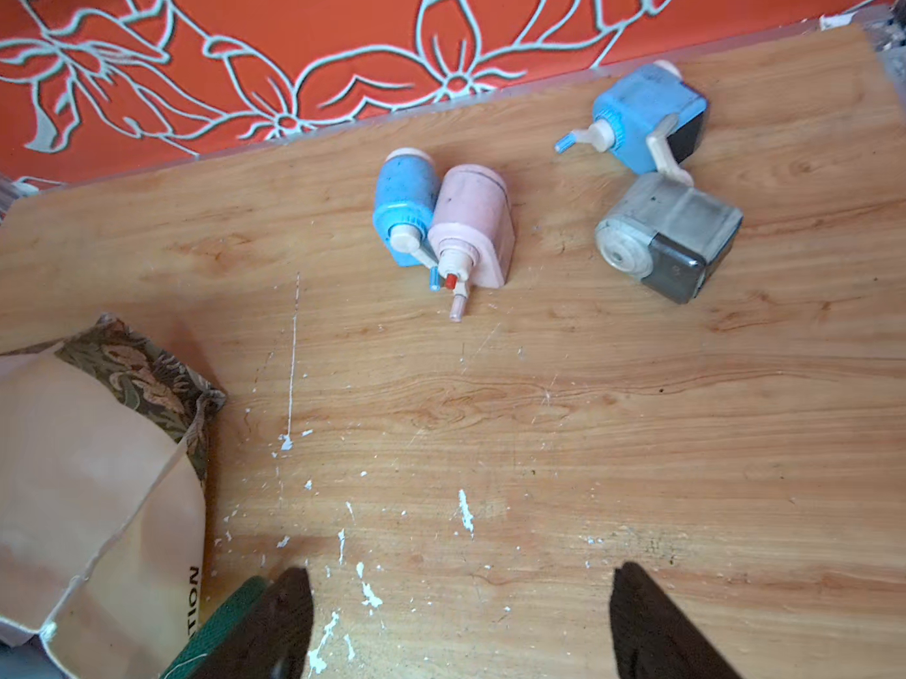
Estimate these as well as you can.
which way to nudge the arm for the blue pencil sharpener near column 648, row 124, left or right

right

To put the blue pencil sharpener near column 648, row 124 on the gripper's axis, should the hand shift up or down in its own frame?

up

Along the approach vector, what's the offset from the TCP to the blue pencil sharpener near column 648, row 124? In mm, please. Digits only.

335

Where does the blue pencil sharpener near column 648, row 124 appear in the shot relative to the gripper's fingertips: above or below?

above

